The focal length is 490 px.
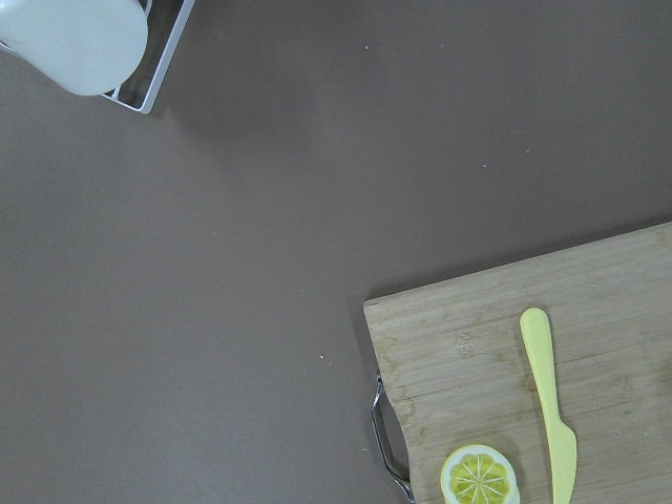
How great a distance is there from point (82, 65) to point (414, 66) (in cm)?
23.9

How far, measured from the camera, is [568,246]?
39.7 centimetres

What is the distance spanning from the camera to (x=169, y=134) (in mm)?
406

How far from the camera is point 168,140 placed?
407 millimetres

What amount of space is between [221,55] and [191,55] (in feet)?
0.08

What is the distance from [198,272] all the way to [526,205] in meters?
0.28

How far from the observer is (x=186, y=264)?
41.6cm

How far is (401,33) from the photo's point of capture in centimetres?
38.8

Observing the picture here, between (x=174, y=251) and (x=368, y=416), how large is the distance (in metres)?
0.22

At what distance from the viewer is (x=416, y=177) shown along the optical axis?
15.70 inches

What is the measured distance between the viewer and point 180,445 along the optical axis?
0.43 meters

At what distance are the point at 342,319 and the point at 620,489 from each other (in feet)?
0.86

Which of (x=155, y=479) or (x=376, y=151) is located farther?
(x=155, y=479)

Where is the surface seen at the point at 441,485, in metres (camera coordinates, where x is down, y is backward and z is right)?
(0.181, -0.383, 0.082)

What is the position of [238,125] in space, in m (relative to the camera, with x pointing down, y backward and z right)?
(-0.107, -0.402, -0.080)

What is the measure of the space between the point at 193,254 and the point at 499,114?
0.28 meters

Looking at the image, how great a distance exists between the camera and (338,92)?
395 millimetres

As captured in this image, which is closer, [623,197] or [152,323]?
[623,197]

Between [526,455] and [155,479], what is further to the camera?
[155,479]

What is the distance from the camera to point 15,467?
0.44 metres

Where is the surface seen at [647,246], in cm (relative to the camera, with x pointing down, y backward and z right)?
(-0.7, -37.8, 24.1)
